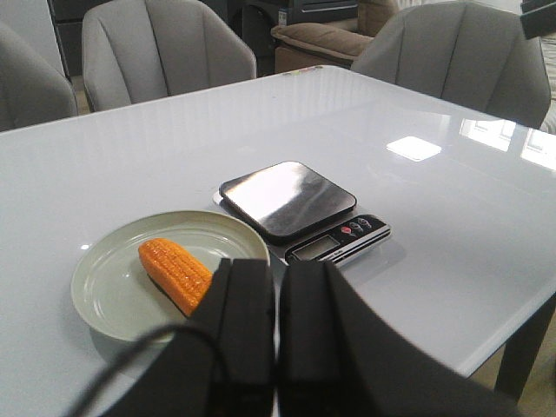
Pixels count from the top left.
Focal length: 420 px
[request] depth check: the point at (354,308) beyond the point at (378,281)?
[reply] No.
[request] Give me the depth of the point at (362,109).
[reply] The estimated depth of the point at (362,109) from the camera is 91.3 centimetres.
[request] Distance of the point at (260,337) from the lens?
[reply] The estimated depth of the point at (260,337) from the camera is 8.1 centimetres.
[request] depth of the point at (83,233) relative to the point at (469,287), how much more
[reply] The point at (83,233) sits deeper in the scene than the point at (469,287), by 7.1 centimetres.
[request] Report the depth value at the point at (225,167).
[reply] Along the camera's viewing axis, the point at (225,167) is 68.6 centimetres out.
